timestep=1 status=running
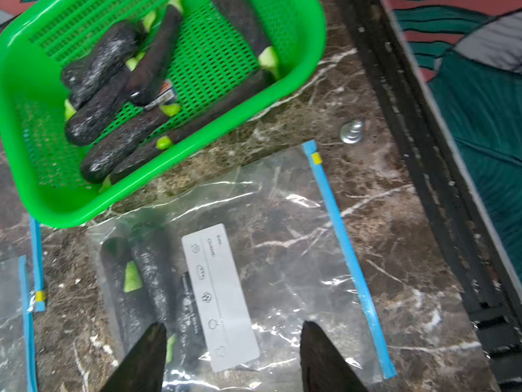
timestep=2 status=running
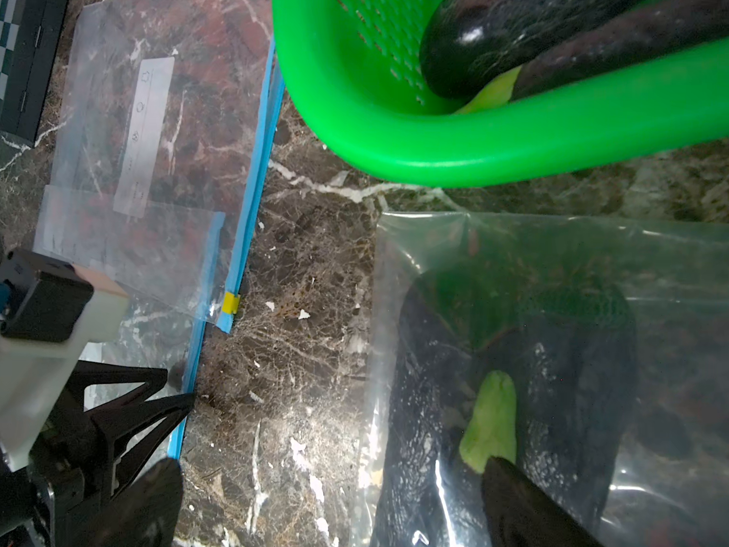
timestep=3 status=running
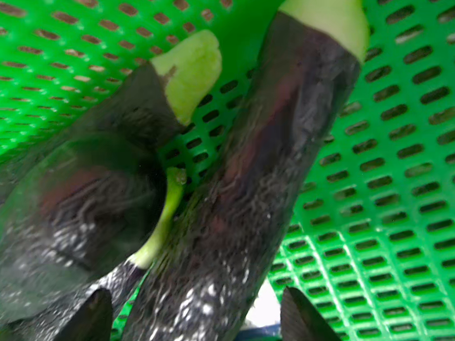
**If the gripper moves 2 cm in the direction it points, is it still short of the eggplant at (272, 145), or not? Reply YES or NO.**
NO

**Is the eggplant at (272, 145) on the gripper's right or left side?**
right

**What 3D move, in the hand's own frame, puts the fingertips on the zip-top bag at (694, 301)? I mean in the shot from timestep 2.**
right 14 cm / up 3 cm / forward 5 cm

